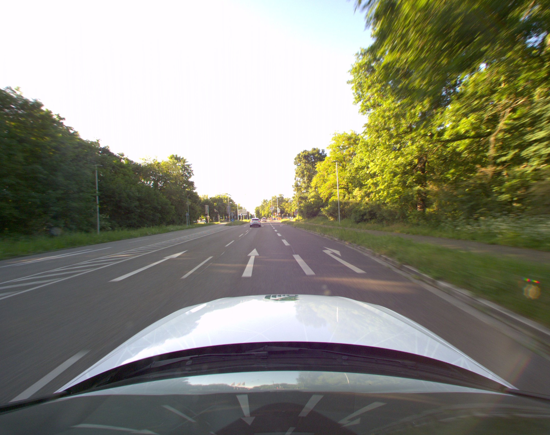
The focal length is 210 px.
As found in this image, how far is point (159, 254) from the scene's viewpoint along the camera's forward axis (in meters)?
9.08

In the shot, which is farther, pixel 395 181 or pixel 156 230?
pixel 156 230

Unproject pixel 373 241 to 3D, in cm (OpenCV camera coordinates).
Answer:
(410, 106, 890)

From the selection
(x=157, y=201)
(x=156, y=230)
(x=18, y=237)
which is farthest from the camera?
(x=157, y=201)

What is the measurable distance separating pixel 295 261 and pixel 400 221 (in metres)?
13.0

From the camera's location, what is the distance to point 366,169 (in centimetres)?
1893

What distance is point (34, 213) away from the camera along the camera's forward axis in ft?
60.4

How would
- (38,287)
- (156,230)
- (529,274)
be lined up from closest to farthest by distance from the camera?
(529,274)
(38,287)
(156,230)

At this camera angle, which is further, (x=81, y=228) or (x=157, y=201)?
(x=157, y=201)

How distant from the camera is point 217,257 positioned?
823 centimetres

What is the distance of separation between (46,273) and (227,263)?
5.39m

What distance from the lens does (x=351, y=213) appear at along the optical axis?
28.2m

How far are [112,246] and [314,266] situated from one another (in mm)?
15553

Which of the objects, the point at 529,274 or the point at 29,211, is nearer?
the point at 529,274

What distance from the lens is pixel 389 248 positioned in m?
7.12

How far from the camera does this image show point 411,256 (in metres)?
5.84

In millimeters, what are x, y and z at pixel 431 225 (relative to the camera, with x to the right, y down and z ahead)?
(9284, 537, 12482)

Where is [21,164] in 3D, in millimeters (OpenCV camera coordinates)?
(-22703, -4463, 18165)

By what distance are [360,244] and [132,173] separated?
46.6 meters

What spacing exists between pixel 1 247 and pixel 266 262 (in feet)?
52.4

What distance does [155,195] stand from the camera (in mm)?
38236

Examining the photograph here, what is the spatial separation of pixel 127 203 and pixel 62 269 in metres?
30.3

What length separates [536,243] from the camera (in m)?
6.58
